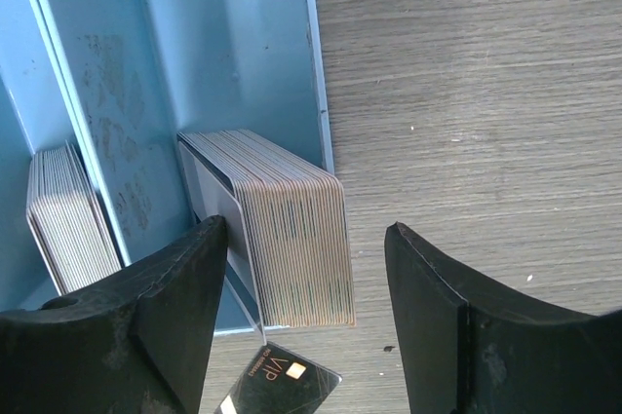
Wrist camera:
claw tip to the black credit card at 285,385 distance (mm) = 156
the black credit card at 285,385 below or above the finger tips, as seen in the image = below
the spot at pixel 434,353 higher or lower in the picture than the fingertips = lower
